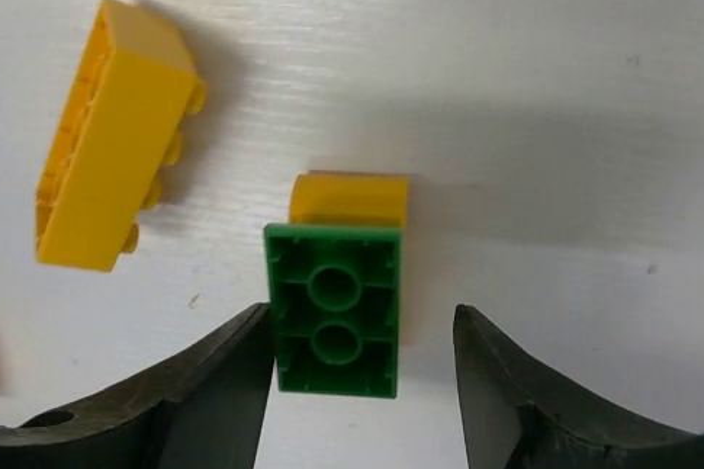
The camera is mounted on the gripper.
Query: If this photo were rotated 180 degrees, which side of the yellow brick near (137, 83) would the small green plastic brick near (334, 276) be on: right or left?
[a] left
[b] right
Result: a
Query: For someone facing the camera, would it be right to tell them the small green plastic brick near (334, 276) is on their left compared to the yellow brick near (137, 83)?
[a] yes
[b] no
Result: a
